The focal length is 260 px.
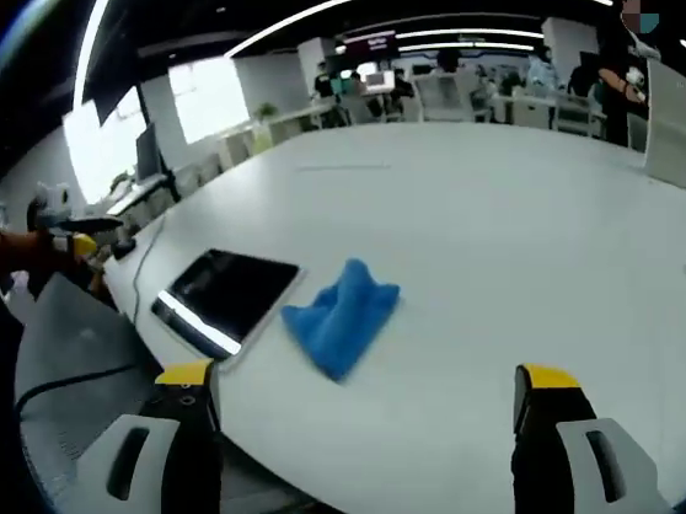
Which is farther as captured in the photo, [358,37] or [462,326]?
[358,37]

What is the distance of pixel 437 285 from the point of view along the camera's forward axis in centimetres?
25.6

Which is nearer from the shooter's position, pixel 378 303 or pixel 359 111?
pixel 378 303

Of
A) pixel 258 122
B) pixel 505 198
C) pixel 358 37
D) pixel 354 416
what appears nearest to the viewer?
pixel 354 416

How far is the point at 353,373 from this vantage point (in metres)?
0.200

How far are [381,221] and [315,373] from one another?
0.245m

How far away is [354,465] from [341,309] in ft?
0.446

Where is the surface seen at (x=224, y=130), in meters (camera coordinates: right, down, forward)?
(-2.371, -2.458, 4.301)

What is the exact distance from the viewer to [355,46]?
2.312 metres

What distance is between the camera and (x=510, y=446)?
0.114 meters

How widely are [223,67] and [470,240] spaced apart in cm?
581.8

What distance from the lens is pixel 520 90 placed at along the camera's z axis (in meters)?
1.861

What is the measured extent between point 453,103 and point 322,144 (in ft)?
4.744

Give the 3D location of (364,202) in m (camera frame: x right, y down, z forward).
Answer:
(0.037, -0.096, 0.447)

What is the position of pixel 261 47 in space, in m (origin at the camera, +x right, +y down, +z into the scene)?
(-1.919, -4.686, 4.206)

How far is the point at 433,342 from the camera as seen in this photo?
20.6cm

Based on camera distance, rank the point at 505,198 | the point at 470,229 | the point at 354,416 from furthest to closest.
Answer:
1. the point at 505,198
2. the point at 470,229
3. the point at 354,416

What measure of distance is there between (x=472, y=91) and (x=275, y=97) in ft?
15.741

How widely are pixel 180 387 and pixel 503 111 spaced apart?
300.8 centimetres

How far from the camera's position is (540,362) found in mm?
156

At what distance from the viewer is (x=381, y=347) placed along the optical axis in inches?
8.46

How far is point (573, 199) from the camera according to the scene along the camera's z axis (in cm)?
31.8

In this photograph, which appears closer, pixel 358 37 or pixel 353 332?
pixel 353 332
